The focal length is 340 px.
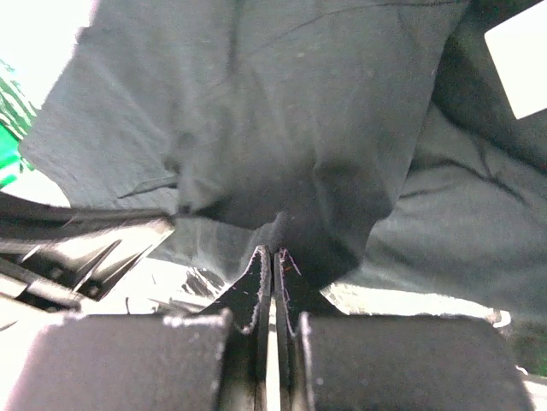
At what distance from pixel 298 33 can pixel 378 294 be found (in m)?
0.182

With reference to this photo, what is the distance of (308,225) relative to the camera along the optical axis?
21.8 centimetres

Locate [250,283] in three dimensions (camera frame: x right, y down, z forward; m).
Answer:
(-0.008, 0.022, 0.098)

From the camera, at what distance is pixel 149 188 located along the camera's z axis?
36.0 centimetres

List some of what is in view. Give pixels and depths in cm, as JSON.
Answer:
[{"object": "white neck label", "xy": [523, 60], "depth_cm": 10.3}, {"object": "black t-shirt", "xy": [282, 128], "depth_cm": 18.4}]

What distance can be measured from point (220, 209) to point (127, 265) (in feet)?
0.267

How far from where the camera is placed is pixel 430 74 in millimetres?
119

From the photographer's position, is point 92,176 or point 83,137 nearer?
point 83,137

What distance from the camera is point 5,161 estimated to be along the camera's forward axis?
0.581 metres

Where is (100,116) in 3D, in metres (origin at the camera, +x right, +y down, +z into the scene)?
(-0.172, -0.090, 0.323)

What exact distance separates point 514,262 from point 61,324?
0.182m

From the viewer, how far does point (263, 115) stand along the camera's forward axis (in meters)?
0.187

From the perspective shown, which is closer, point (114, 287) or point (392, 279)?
point (392, 279)

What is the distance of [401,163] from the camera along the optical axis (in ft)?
0.503

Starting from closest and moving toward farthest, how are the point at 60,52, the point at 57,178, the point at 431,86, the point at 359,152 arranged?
the point at 431,86 → the point at 359,152 → the point at 60,52 → the point at 57,178

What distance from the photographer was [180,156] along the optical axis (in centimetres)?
25.2

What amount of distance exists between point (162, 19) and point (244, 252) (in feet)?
0.502

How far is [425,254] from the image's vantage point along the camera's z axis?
0.611 feet
